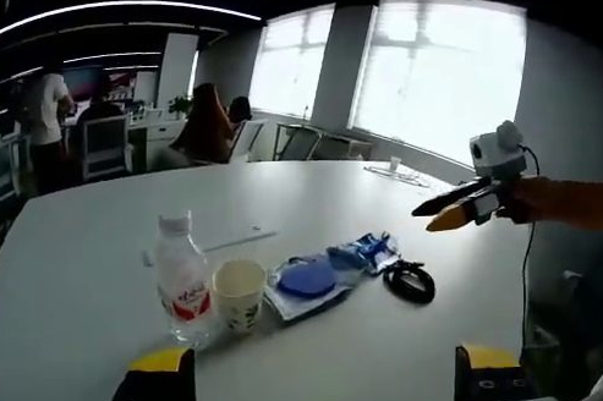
would the blue disc at pixel (306, 279) be more than 4 cm across
Yes or no?
yes

Tell me: the paper cup at pixel (240, 279) or the bottle at pixel (180, 263), which is nearer the camera?
the bottle

Depth to the blue disc at pixel (306, 279), please. (in cm)
44.0 cm

how far the paper cup at pixel (240, 279) from the blue disc at pixel (306, 279)
(in cm)
14.0 cm

